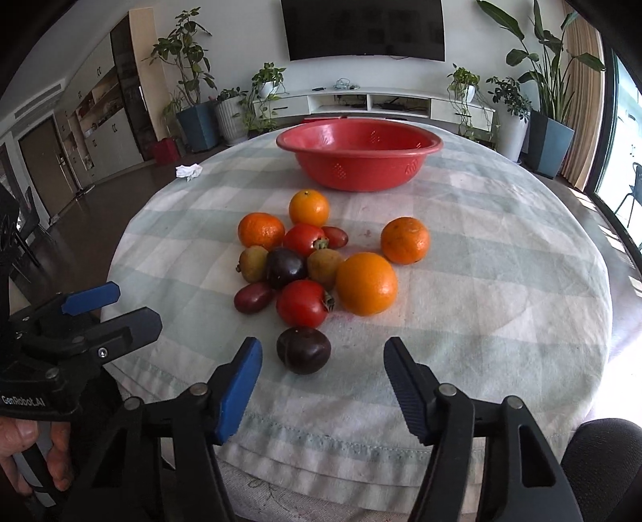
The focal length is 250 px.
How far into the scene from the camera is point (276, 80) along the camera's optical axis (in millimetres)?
1637

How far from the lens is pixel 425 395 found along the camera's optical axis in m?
0.07

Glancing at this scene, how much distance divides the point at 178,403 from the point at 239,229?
0.16 m

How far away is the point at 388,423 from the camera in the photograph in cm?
10.8

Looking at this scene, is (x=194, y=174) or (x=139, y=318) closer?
(x=139, y=318)

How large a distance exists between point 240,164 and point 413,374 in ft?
1.31

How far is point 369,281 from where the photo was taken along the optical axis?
13.9 centimetres

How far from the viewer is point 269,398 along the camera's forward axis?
12.2 centimetres

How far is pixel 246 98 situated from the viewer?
5.833 ft

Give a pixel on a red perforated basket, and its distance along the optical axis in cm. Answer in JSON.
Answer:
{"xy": [353, 172], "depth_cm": 21.8}

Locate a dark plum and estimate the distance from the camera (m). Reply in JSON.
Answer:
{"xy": [303, 355], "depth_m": 0.121}

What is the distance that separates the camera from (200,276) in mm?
199

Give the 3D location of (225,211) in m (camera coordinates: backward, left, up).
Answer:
(-0.267, 0.113, 0.080)

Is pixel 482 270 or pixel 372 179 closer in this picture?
pixel 482 270

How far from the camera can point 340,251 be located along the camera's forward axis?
0.662 ft

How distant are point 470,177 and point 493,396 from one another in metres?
0.30

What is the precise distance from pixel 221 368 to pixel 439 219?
226mm

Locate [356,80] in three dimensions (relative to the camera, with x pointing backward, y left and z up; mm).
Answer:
(-1663, -310, 1780)

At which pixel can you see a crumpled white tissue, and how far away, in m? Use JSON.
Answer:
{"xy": [188, 171], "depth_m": 0.350}

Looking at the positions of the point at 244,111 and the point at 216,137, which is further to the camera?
the point at 216,137
